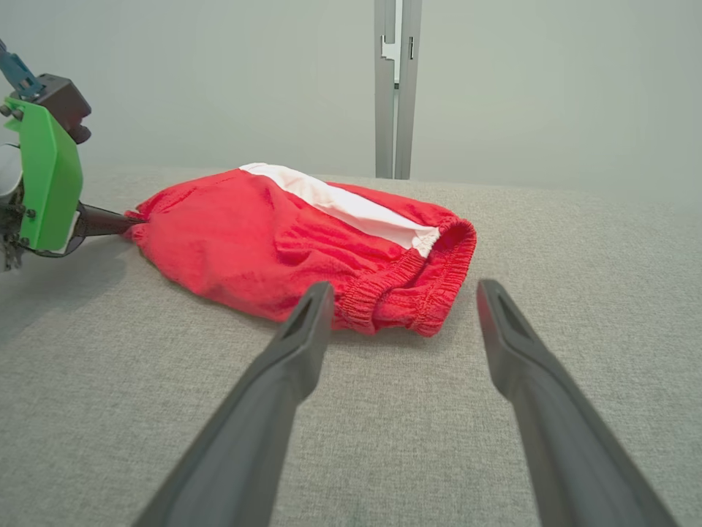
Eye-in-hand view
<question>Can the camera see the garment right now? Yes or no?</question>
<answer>yes</answer>
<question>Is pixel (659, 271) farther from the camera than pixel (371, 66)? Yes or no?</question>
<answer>no</answer>
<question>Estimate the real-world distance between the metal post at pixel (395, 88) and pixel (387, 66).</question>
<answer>4.1 cm</answer>
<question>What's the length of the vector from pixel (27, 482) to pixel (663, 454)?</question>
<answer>32.8 cm</answer>
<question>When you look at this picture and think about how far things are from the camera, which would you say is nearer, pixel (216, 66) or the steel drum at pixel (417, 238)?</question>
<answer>The camera can't see the steel drum from here.</answer>
